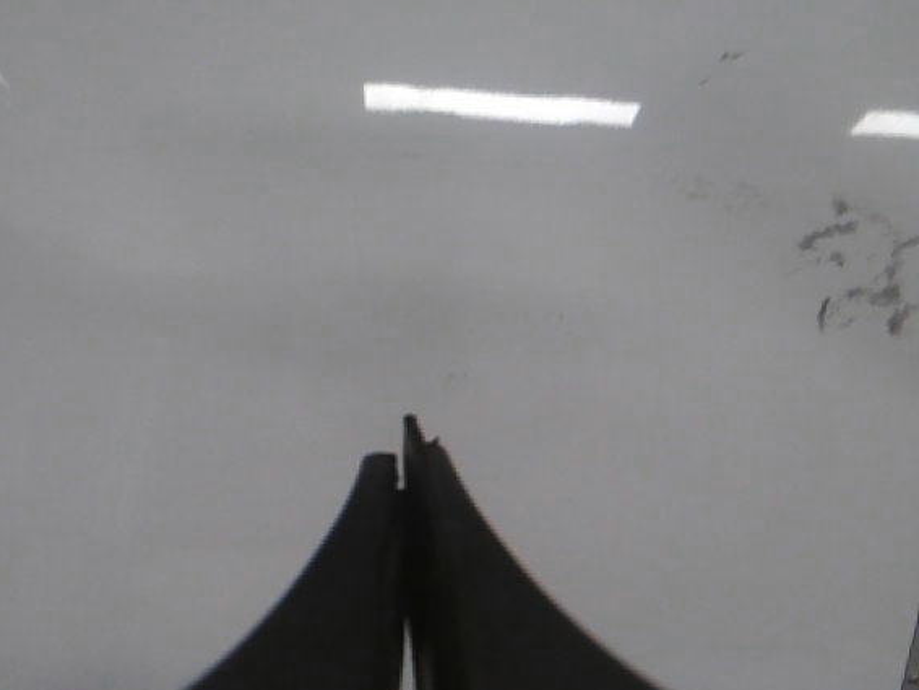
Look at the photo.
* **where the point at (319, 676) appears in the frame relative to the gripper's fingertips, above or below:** below
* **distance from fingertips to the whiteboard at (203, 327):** 26.2 centimetres
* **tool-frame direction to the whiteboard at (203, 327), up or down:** down
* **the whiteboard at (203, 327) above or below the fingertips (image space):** above
